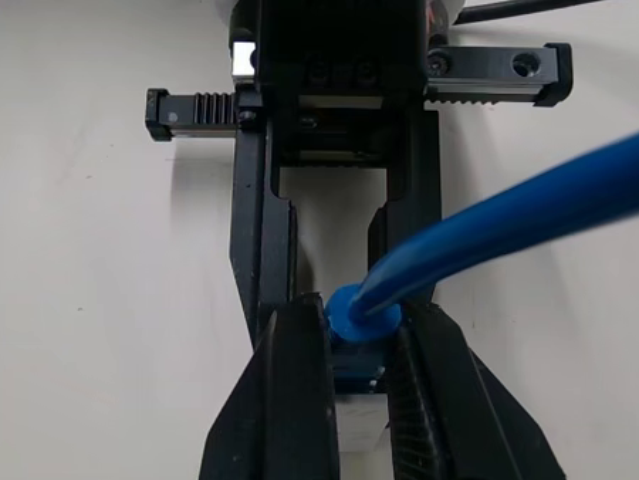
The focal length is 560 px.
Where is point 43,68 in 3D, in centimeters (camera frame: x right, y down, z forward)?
(-9.5, -5.9, 18.9)

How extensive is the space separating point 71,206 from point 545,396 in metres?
0.14

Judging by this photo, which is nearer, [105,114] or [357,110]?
[357,110]

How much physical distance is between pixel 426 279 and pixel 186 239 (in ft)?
0.36

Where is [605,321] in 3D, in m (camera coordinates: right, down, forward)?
(0.078, 0.022, 0.154)

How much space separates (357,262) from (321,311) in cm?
7.5

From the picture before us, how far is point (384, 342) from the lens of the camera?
0.271 ft

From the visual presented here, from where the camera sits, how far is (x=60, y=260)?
6.09 inches

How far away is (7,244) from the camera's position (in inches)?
6.15

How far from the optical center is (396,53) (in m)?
0.11

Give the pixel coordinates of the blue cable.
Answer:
(557, 195)

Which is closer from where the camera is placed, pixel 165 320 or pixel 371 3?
pixel 371 3

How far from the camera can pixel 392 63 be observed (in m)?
0.11

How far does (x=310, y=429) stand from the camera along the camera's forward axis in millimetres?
63

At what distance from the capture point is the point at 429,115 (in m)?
0.13

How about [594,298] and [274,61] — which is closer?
[274,61]

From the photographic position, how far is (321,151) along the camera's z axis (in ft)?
0.46

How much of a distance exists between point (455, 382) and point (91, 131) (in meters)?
0.15
